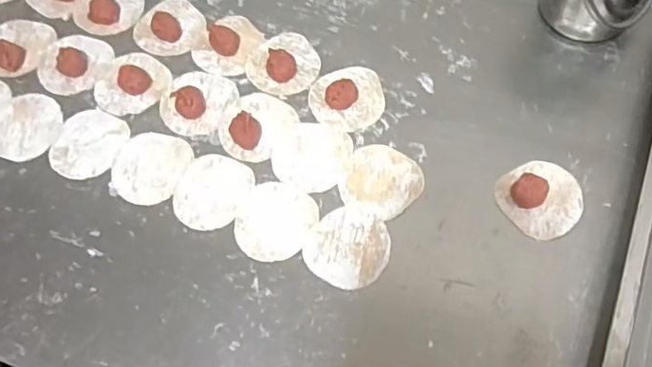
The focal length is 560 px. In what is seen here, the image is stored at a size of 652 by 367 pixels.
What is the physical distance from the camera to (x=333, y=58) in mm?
654

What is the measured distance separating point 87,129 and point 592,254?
0.546 meters

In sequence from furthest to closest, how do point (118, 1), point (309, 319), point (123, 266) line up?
point (118, 1)
point (123, 266)
point (309, 319)

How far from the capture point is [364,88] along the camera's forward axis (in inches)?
24.73

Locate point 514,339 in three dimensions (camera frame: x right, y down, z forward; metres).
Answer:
(0.172, 0.141, 0.493)

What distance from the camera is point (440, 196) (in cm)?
56.1

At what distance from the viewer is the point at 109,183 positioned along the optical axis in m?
0.613

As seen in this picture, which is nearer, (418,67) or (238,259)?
(238,259)

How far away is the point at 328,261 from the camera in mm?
547

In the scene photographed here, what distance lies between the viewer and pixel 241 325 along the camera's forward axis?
530mm

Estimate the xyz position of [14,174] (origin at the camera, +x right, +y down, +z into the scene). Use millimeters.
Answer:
(-326, -8, 630)

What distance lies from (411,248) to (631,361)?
0.221 meters

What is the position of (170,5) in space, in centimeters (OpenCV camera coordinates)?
(-18.4, -21.5, 70.4)

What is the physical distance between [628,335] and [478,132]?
0.250 meters

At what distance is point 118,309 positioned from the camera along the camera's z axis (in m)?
0.554

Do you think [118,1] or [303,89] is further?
[118,1]

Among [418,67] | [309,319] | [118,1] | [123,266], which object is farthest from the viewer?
[118,1]

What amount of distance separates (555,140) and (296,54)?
0.306m

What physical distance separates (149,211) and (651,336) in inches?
19.63

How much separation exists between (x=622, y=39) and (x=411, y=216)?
337 mm

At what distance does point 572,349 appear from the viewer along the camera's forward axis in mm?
485

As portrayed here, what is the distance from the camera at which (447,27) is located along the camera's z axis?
655mm

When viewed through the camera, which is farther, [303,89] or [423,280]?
[303,89]
